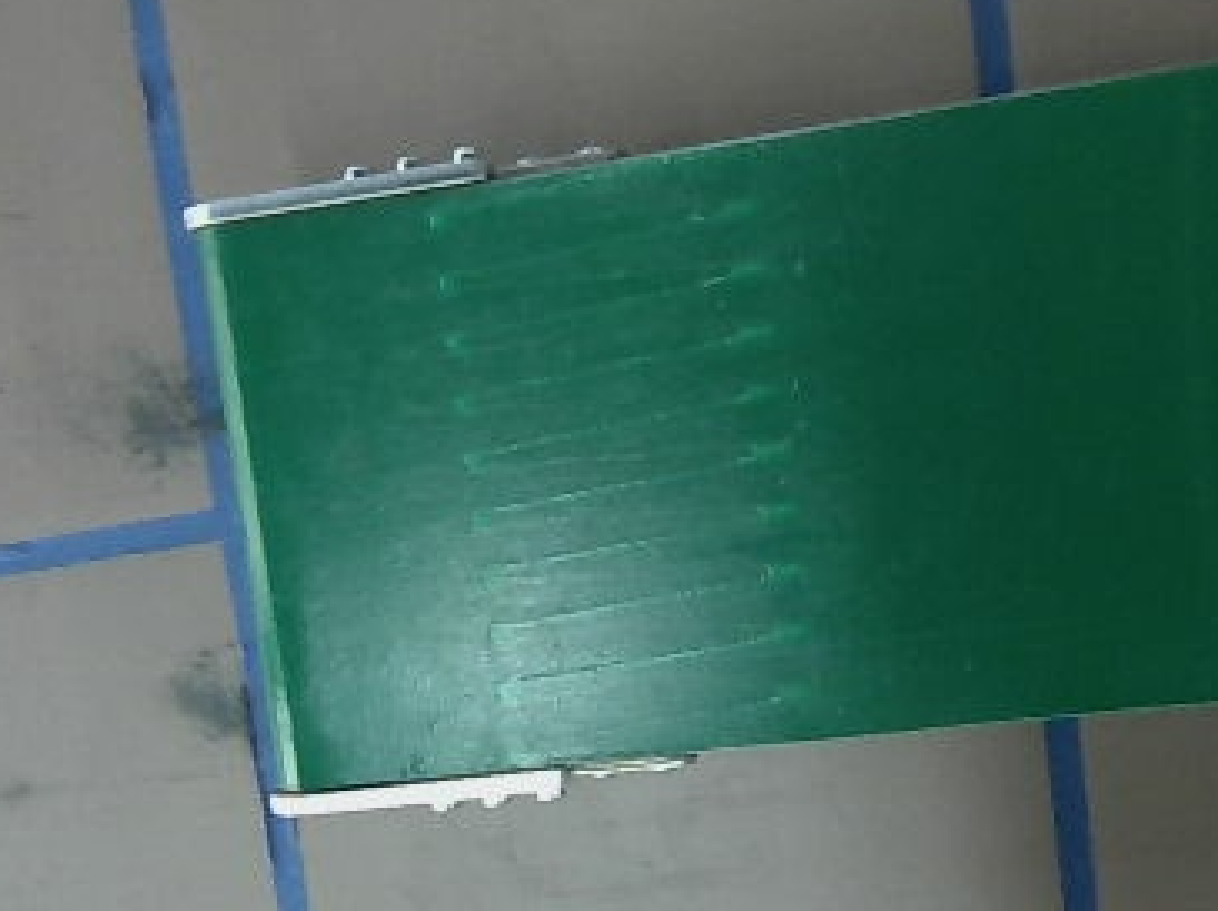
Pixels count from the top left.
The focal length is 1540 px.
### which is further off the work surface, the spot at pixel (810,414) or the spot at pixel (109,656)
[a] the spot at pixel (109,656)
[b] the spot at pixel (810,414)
b

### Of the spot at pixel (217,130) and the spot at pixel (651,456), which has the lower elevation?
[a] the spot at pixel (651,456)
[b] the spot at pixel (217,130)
b

